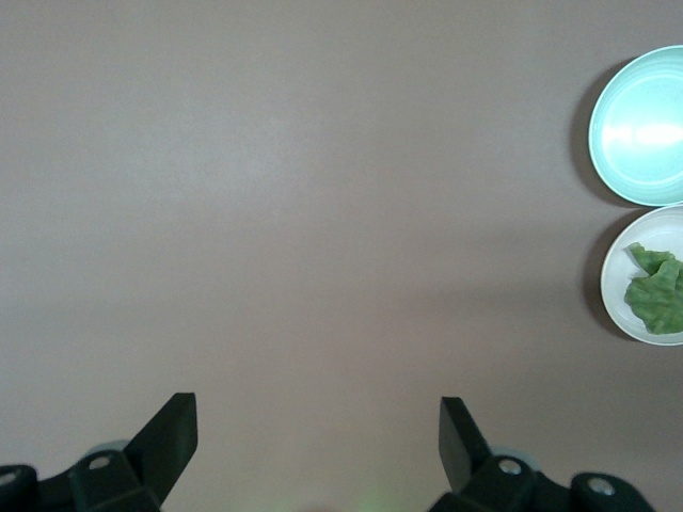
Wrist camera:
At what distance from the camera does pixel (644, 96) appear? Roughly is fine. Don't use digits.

five hundred thirty-nine millimetres

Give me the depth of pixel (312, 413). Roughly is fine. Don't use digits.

six hundred forty-nine millimetres

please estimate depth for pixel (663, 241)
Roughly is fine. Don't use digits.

five hundred sixty-nine millimetres

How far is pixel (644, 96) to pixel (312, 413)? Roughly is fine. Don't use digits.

six hundred forty-six millimetres

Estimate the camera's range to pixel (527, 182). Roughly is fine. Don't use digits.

five hundred seventy-two millimetres

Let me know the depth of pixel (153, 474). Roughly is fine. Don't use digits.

one hundred eighteen millimetres

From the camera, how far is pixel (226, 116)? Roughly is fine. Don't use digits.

five hundred seventy-eight millimetres

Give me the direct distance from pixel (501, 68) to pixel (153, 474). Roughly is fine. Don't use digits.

five hundred ninety-seven millimetres

